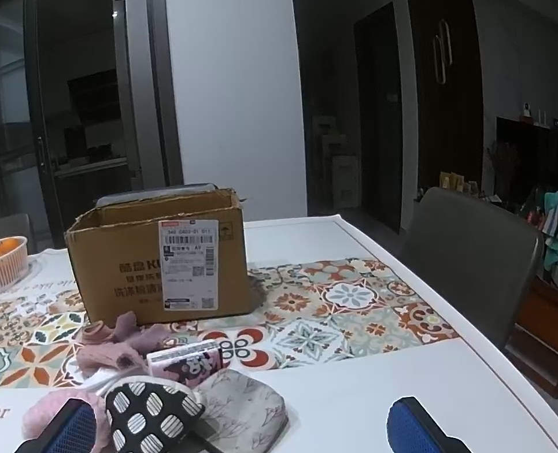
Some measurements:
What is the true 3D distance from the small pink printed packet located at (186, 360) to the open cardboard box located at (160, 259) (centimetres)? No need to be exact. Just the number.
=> 17
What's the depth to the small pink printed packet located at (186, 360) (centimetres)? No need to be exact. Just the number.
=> 30
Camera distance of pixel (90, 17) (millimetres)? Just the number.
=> 2604
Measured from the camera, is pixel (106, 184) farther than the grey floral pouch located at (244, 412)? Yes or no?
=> Yes
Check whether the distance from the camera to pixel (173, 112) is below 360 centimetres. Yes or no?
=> Yes
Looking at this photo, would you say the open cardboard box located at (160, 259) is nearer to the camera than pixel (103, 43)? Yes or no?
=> Yes
